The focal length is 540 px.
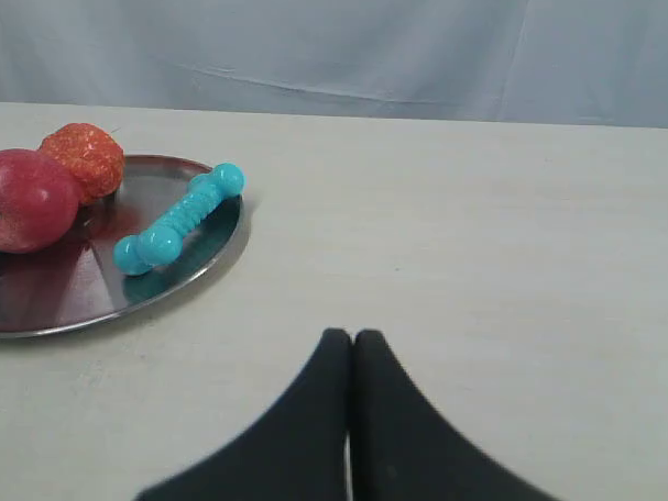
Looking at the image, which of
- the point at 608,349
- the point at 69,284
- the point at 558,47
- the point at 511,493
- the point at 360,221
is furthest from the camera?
the point at 558,47

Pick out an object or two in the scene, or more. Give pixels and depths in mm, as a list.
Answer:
- turquoise bone (178, 216): 441 mm
- plate (66, 282): 423 mm

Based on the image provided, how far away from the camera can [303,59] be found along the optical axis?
1034 millimetres

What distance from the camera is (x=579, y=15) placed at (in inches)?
35.92

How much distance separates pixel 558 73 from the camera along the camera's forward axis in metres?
0.97

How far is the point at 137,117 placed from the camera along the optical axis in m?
0.70

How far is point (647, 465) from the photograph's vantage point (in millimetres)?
289

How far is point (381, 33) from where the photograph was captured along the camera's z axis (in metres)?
0.98

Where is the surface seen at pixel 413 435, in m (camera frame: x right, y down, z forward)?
(0.011, 0.026, 0.076)

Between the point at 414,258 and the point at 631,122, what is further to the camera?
the point at 631,122

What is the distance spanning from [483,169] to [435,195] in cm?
7.5

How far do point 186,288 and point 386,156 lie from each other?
0.901 ft

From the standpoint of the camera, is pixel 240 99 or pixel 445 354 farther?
pixel 240 99

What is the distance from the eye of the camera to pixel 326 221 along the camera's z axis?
486mm

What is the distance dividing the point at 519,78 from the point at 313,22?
394 mm

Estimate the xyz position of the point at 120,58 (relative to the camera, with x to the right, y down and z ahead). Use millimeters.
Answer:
(-424, -382, 1081)

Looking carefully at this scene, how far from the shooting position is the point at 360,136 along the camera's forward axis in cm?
63.2

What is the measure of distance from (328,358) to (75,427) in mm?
276
